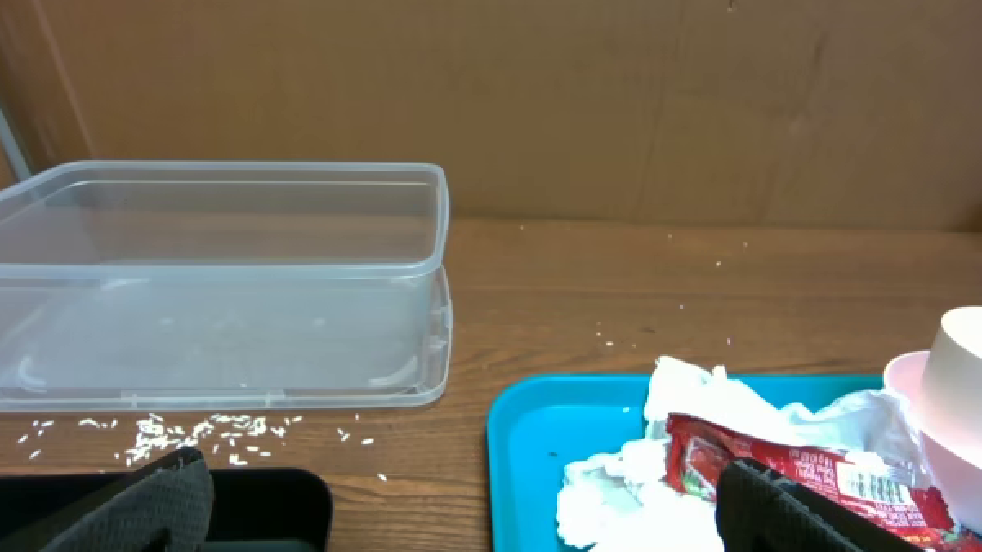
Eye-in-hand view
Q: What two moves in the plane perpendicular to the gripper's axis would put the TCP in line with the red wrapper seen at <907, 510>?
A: 217 mm right and 139 mm down
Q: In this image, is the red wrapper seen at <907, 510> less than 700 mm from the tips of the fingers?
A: yes
